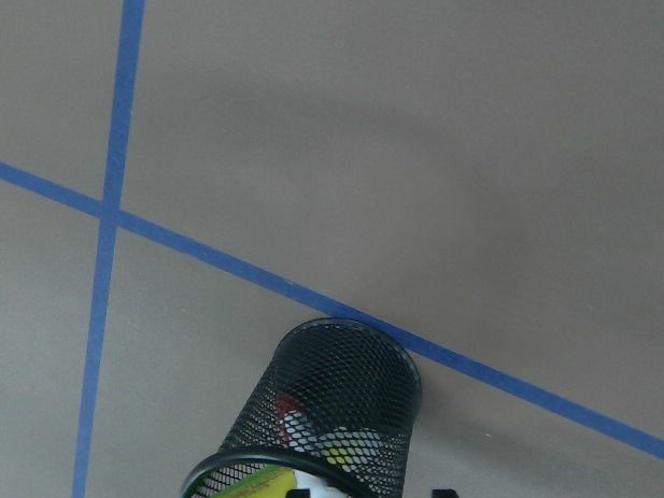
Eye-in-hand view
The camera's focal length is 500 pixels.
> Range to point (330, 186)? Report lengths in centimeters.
approximately 22.8 centimeters
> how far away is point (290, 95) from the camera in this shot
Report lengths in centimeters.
approximately 21.6 centimeters
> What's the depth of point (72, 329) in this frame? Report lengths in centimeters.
approximately 30.4 centimeters
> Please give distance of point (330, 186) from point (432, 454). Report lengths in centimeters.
approximately 15.8 centimeters
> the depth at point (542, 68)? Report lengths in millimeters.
approximately 188 millimeters
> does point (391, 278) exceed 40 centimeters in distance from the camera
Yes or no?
no
